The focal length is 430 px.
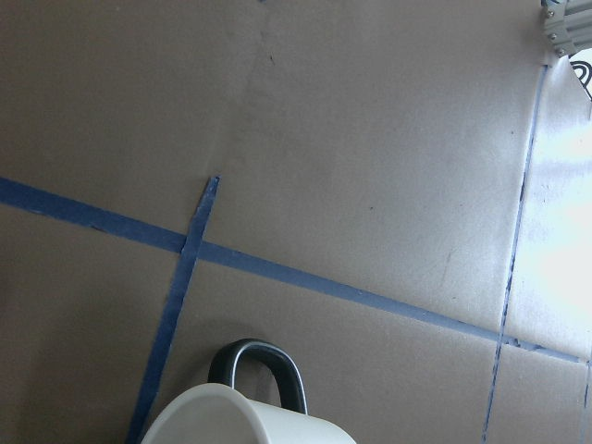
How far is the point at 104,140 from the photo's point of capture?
19.2 cm

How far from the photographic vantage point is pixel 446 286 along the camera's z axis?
39.6 centimetres

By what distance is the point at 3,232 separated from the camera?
16.8cm

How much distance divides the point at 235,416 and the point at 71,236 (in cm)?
10.6

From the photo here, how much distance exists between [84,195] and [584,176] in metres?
0.713

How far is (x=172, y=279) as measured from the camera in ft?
0.709

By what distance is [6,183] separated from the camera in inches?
6.63

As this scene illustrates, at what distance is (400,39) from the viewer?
1.101 ft

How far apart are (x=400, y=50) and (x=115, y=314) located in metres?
0.279

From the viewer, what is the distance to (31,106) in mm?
173

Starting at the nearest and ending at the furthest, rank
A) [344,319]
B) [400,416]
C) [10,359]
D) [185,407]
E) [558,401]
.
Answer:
[10,359], [185,407], [344,319], [400,416], [558,401]

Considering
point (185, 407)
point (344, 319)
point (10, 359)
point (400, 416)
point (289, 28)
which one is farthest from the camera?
point (400, 416)

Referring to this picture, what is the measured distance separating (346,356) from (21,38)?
0.859 ft

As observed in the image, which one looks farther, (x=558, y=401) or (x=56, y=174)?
(x=558, y=401)

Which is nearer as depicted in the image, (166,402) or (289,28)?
(166,402)

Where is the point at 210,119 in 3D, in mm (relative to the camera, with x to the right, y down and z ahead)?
(-45, -55, 228)

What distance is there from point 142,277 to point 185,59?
0.110 metres

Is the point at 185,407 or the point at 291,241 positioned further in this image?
the point at 291,241

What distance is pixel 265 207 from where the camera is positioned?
9.99 inches

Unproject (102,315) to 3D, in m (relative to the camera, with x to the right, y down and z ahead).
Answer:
(-0.088, 0.042, 0.194)

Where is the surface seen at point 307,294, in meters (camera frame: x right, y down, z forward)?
(0.008, 0.046, 0.279)

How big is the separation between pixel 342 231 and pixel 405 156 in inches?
3.69

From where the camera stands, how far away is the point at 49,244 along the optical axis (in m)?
0.179
